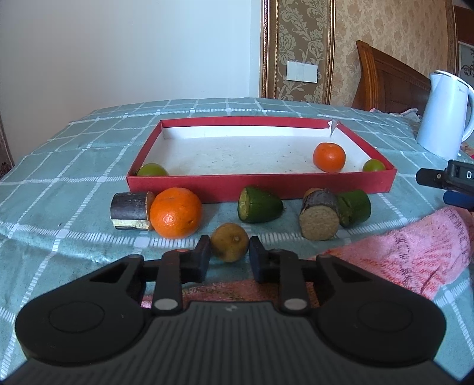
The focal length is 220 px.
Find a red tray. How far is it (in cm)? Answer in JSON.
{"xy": [261, 185], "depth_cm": 20.0}
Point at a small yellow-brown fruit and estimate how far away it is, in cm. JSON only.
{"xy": [230, 240], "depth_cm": 13.7}
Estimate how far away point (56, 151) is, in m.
0.326
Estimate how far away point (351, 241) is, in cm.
16.8
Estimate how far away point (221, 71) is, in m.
0.826
